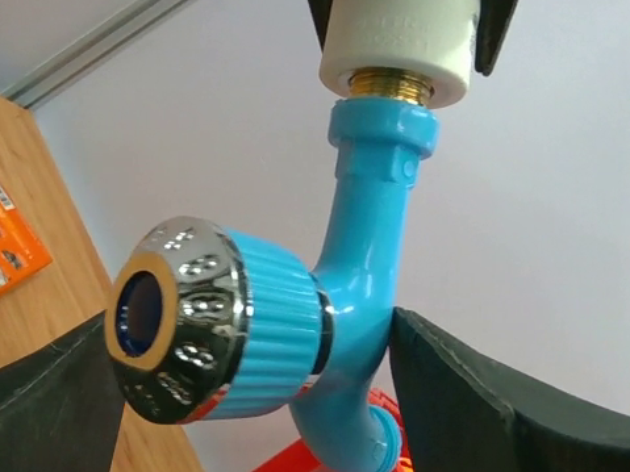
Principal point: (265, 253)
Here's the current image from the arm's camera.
Locate the faucet relative to the gripper fingertips. Express the answer as x, y, z in mm on the camera axes x right, y up, z backward.
=> 3, 4, 54
Could you estimate how far the white end fitting is from the gripper's fingertips in each direction? Please give signed x, y, z in mm, where the axes are x right, y up, z backward.
=> 37, 71, 25
